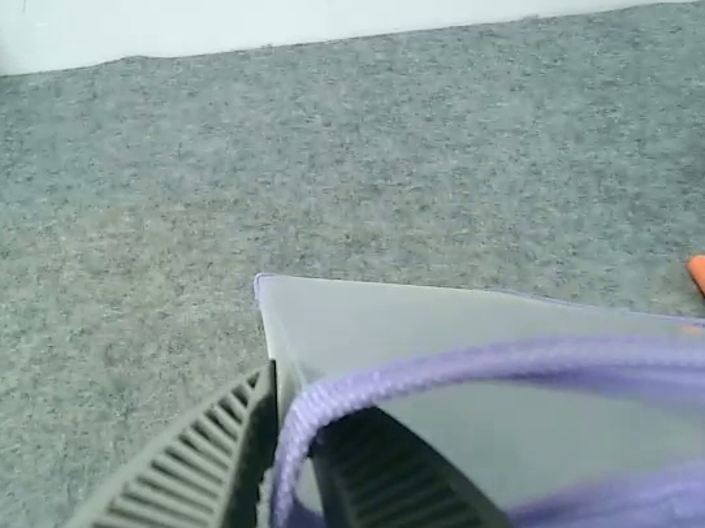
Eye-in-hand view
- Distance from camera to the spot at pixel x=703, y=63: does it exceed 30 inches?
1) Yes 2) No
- 2)
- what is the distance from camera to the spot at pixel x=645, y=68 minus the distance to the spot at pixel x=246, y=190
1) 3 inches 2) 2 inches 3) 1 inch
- 1)
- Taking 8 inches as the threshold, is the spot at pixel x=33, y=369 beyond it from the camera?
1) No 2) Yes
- 2)
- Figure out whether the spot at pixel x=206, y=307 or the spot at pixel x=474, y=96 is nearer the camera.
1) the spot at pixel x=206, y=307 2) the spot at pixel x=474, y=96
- 1)
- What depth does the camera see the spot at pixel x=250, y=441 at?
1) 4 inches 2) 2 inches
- 1)
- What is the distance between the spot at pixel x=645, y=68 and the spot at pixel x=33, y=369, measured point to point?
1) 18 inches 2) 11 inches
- 1)
